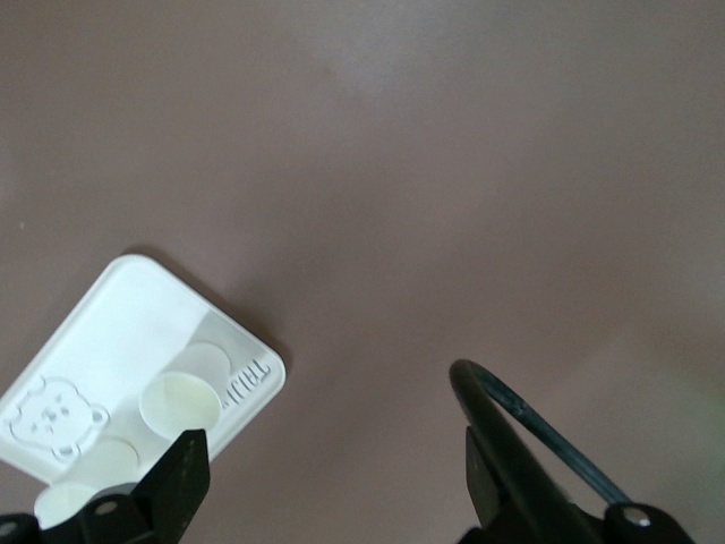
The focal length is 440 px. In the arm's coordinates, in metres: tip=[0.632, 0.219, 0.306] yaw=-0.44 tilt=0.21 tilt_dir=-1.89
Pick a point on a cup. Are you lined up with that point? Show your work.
Cup: pixel (179, 401)
Where the gripper would land: (343, 237)
Gap right in the image: about -0.158 m
Gap up in the image: about -0.136 m
Image right, in the arm's axes = (cos(yaw), sin(yaw)) = (cos(-0.44), sin(-0.44)) = (0.905, -0.426)
Image up, in the arm's axes = (-sin(yaw), cos(yaw)) = (0.426, 0.905)
Move = gap right * image right + gap up * image up = -0.158 * (0.905, -0.426) + (-0.136) * (0.426, 0.905) = (-0.201, -0.056) m
Goal = tip + move = (0.632, 0.219) + (-0.201, -0.056) = (0.431, 0.163) m
Distance to move = sqrt((-0.201)^2 + (-0.056)^2) = 0.209 m
Lined up (within 0.02 m)? 0.209 >= 0.02, so no
